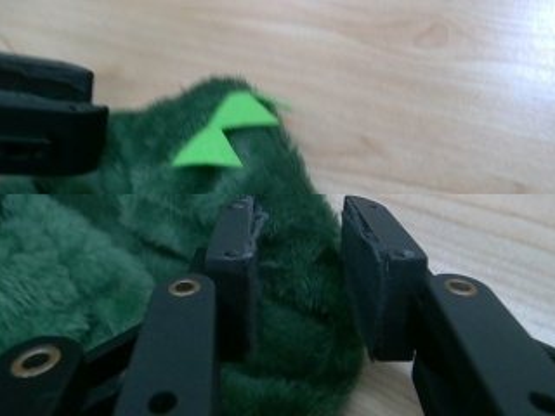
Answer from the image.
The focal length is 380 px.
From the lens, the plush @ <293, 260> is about 95 millimeters away.
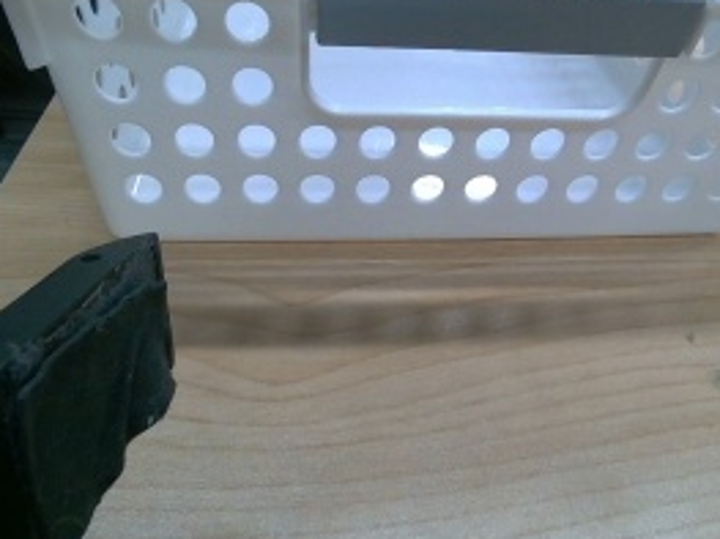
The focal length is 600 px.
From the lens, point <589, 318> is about 162 millimeters away.
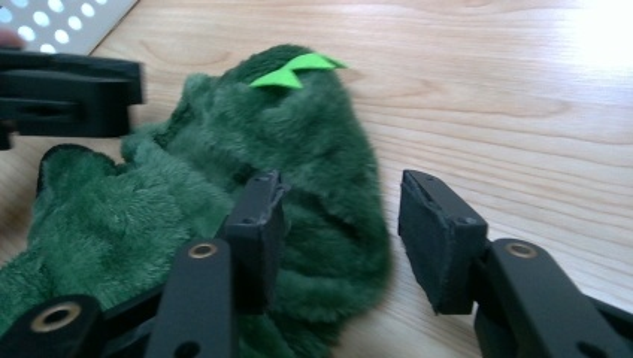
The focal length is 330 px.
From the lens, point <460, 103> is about 134 millimeters away.
